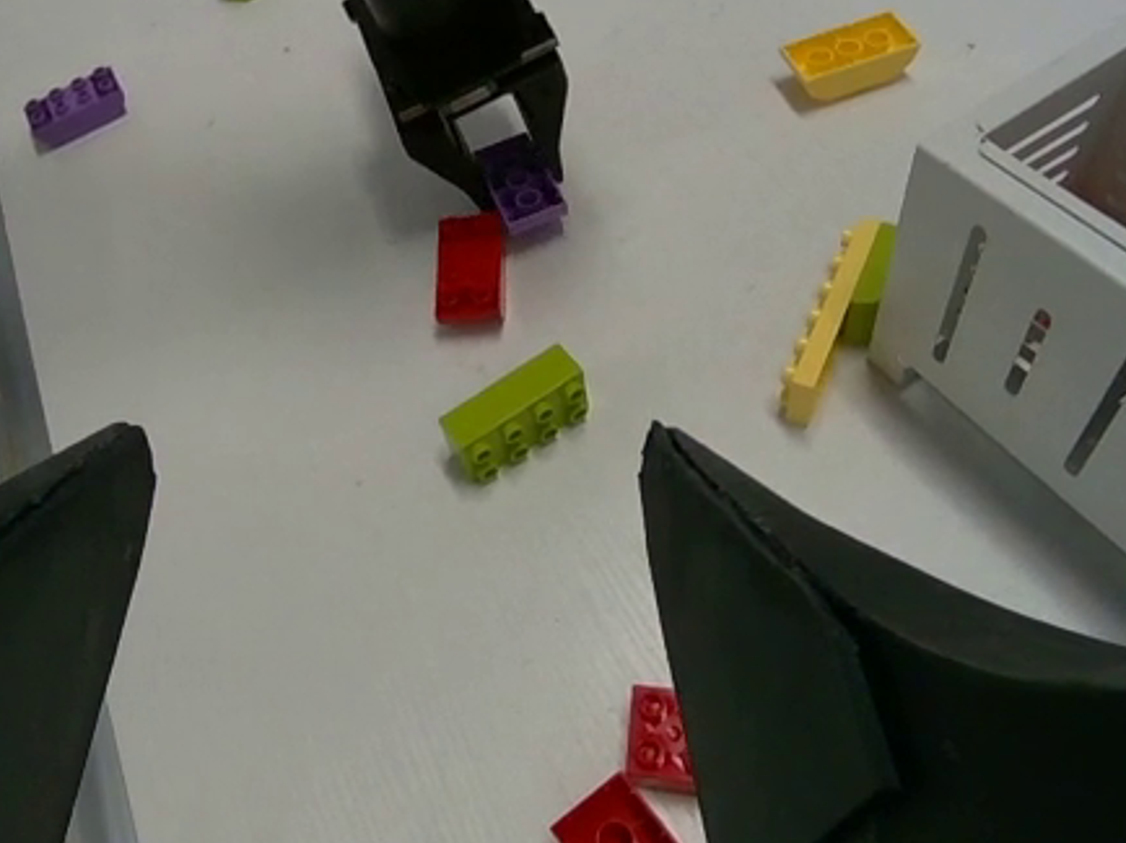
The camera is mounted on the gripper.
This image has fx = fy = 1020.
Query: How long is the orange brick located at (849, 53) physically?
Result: 7.1 centimeters
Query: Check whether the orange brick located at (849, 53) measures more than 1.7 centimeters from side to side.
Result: yes
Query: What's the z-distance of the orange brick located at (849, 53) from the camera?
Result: 53.7 centimeters
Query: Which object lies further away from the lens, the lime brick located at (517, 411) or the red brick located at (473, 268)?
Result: the red brick
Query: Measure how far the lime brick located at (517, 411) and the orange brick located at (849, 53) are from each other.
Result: 27.9 centimeters
